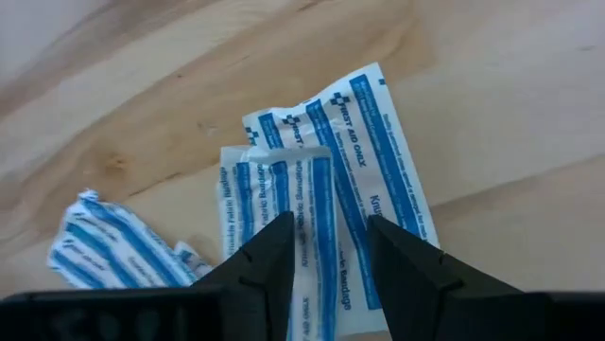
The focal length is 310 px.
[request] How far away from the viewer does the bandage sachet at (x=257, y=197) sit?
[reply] 12.0 cm
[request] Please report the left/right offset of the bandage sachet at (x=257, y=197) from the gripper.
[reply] 2.9 cm to the left
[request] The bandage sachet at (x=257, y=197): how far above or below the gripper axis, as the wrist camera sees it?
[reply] 0.5 cm up
